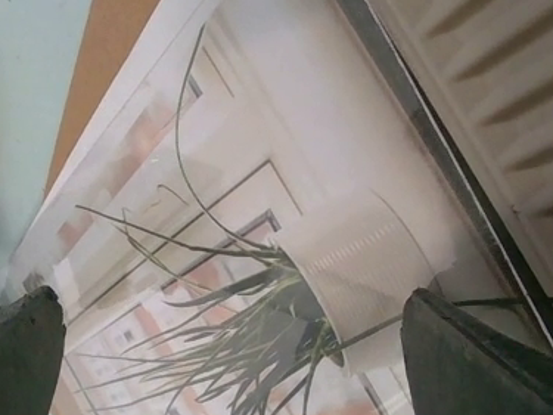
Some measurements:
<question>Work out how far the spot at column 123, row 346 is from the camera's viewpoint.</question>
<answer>12.2in.</answer>
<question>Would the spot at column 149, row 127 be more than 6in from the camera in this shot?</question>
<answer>Yep.</answer>
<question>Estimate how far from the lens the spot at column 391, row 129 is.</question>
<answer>5.5in.</answer>
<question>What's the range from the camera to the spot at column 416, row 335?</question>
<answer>5.4in.</answer>
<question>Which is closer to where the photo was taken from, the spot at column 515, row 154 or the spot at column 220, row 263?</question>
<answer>The spot at column 515, row 154.</answer>
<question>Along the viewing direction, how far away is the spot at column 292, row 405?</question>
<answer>8.5in.</answer>
